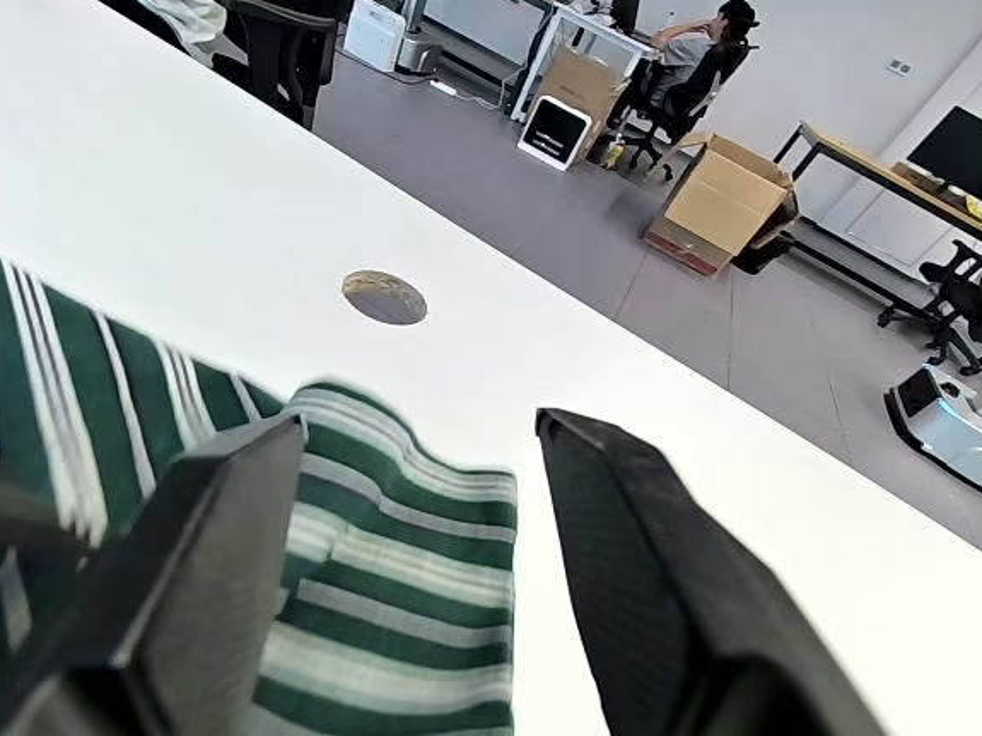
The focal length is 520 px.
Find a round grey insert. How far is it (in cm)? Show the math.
Location: (385, 294)
Edges: (346, 278), (424, 317)
Apparent size = √((424 − 346)² + (317 − 278)²) = 87 px
Physical size ≈ 5.1 cm
Depth = focal length × physical size / apparent size = 520 × 5.1 / 87 = 30.5 cm
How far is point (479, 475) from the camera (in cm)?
21.2
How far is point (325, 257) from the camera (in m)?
0.309
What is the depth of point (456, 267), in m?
0.345
